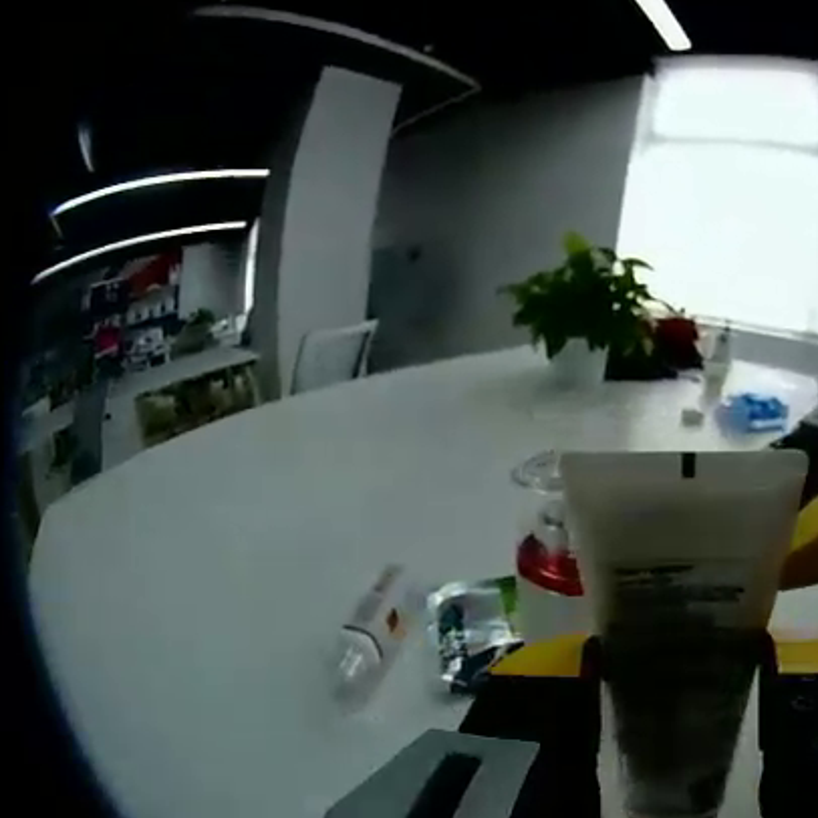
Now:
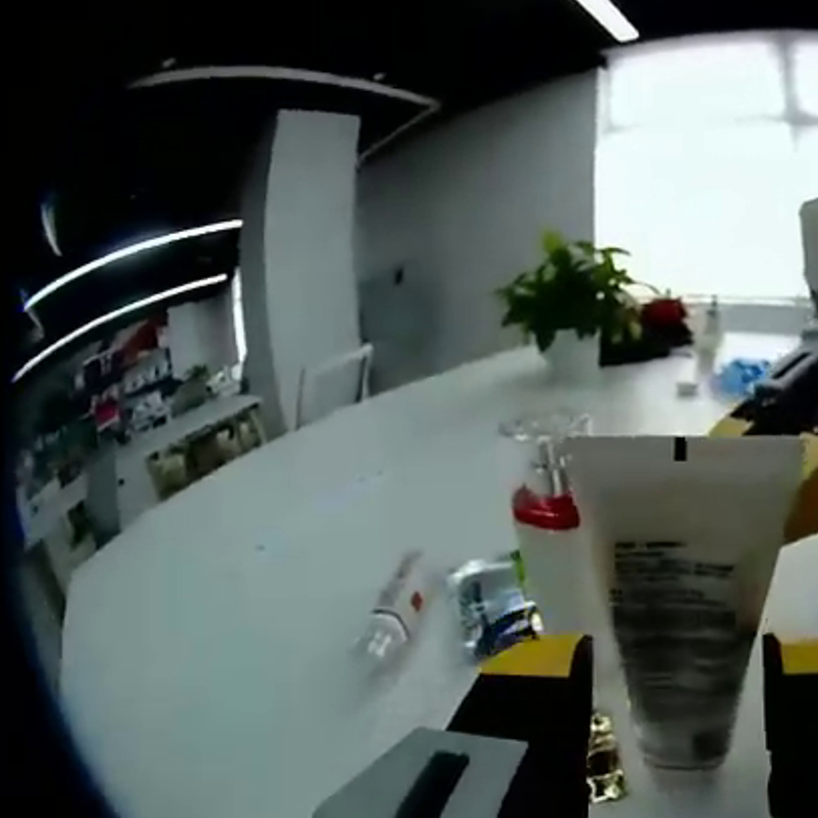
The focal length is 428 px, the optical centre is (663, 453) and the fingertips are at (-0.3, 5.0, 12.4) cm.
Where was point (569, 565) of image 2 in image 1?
[566, 619]
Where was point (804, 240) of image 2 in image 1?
out of view
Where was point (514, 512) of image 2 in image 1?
[518, 564]
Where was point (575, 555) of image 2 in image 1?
[576, 610]
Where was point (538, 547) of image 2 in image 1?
[536, 596]
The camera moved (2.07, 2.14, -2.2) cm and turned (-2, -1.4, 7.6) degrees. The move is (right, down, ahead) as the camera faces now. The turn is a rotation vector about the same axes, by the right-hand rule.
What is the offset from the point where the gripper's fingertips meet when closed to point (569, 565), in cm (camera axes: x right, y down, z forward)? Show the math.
Match in image 1: (566, 619)
Lens distortion: too large to triangulate
Depth by eye ≈ 20.1 cm
Right of the camera ≈ -4.6 cm
Down from the camera ≈ 5.4 cm
From the fingertips = (right, down, depth) - fingertips = (-4.6, 5.4, 20.1) - (-0.3, 5.0, 12.4) = (-4.3, 0.4, 7.7) cm
Would closing now pinch that exact spot? no
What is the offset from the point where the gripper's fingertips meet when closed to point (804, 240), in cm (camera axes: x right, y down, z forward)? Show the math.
Match in image 1: out of view, so can't triangulate
Depth by eye ≈ 17.8 cm
Right of the camera ≈ 6.7 cm
Down from the camera ≈ -10.2 cm
From the fingertips = (right, down, depth) - fingertips = (6.7, -10.2, 17.8) - (-0.3, 5.0, 12.4) = (7.0, -15.2, 5.4) cm
Would closing now pinch that exact spot? no
